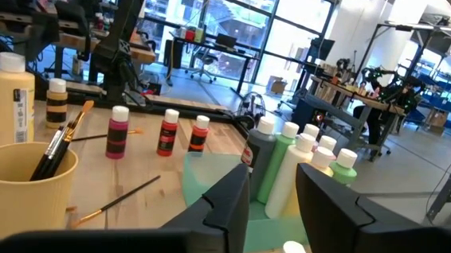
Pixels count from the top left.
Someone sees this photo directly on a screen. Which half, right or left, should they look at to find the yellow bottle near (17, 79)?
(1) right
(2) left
2
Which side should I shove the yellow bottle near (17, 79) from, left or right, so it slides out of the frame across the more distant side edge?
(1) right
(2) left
2
